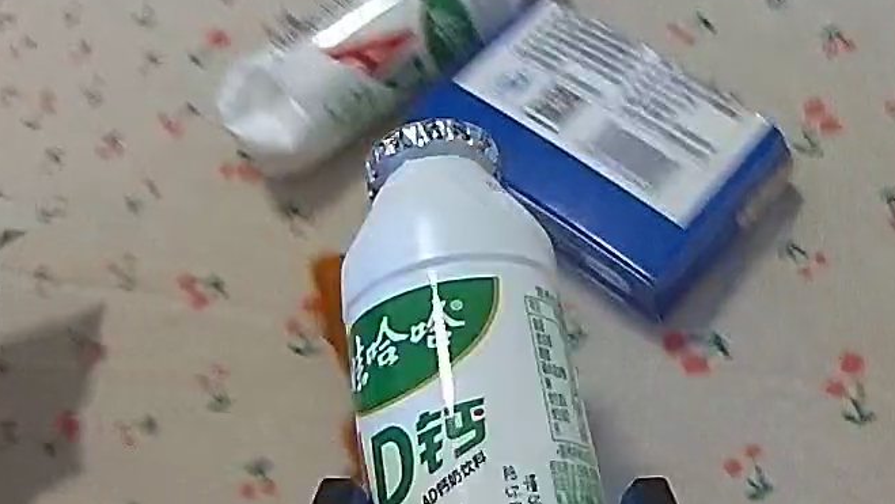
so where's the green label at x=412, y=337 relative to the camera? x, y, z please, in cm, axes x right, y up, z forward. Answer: (-1.3, -0.7, 12.3)
